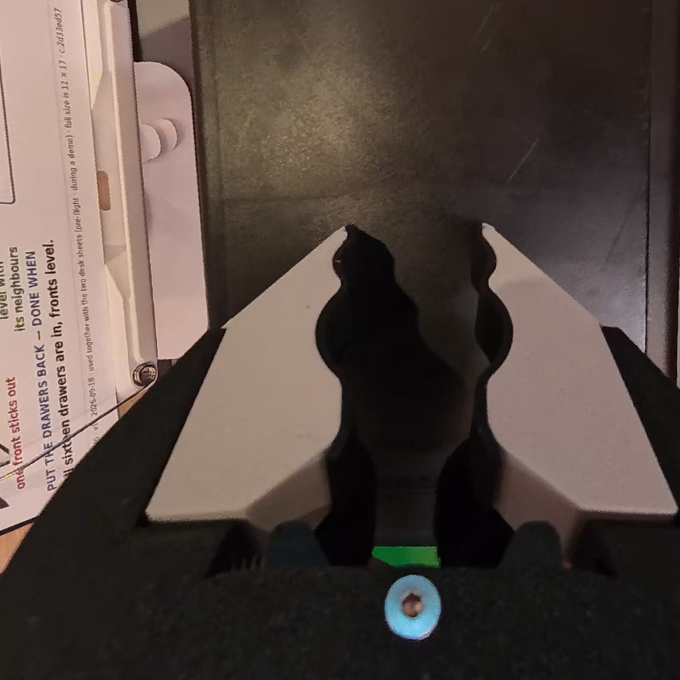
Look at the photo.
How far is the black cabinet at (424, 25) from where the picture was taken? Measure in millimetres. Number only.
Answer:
134
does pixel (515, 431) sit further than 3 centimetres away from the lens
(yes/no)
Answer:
yes
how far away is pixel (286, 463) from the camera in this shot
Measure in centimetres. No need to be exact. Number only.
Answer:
7
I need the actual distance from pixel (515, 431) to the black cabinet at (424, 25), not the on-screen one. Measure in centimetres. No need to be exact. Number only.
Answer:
13
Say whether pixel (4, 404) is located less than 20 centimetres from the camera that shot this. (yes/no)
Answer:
no
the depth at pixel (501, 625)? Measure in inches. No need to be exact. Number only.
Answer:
2
